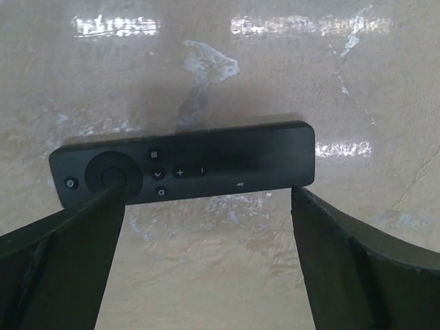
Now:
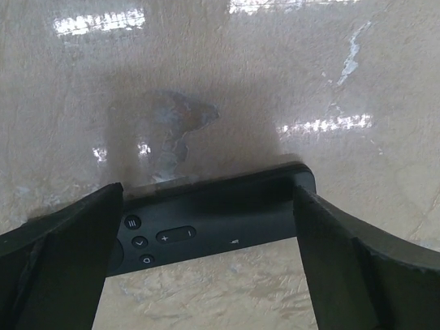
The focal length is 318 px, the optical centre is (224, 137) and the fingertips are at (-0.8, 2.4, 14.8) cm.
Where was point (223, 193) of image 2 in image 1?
[235, 137]
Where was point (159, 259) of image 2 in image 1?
[172, 193]
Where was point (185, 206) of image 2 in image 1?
[201, 145]
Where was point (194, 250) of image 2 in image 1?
[203, 189]
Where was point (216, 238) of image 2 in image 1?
[224, 179]
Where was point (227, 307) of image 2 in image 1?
[224, 256]
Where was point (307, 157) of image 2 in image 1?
[309, 118]
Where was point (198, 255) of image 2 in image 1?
[207, 194]
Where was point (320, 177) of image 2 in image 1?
[319, 137]
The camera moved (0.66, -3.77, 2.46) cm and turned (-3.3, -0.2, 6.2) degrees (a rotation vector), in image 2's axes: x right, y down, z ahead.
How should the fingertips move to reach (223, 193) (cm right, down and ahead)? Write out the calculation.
Same point in image 1: (235, 137)
Lens distortion: small
With the camera's turn undone = (235, 137) rotated by (3.3, 0.2, -6.2) degrees = (235, 117)
Parallax in y = 117 - 193 = -76 px
Pixels from centre = 117 - 137 = -20 px
Depth = (focal length * move down - pixels from centre * move ahead) / parallax = (318 * (-3.77) - (-20) * 2.46) / (-76) = (-1198.86 - (-49.2)) / (-76) = -1149.66 / (-76) = 15.1 cm
Right of the camera = (x - centre x) * depth / focal length = (223 - 224) * 15.1 / 318 = 0.0 cm
Down from the camera = (y - centre y) * depth / focal length = (193 - 137) * 15.1 / 318 = 2.7 cm
From the fingertips = (right, down, depth) - fingertips = (0.0, 2.7, 15.1) - (-0.8, 2.4, 14.8) = (0.8, 0.3, 0.3) cm
Between the fingers? yes
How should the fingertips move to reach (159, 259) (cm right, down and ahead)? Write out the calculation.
Same point in image 1: (172, 193)
Lens distortion: small
With the camera's turn undone = (172, 193) rotated by (3.3, 0.2, -6.2) degrees = (179, 179)
Parallax in y = 179 - 259 = -80 px
Pixels from centre = 179 - 137 = 42 px
Depth = (focal length * move down - pixels from centre * move ahead) / parallax = (318 * (-3.77) - 42 * 2.46) / (-80) = (-1198.86 - 103.32) / (-80) = -1302.18 / (-80) = 16.3 cm
Right of the camera = (x - centre x) * depth / focal length = (159 - 224) * 16.3 / 318 = -3.3 cm
Down from the camera = (y - centre y) * depth / focal length = (259 - 137) * 16.3 / 318 = 6.3 cm
From the fingertips = (right, down, depth) - fingertips = (-3.3, 6.3, 16.3) - (-0.8, 2.4, 14.8) = (-2.5, 3.9, 1.5) cm
Between the fingers? no
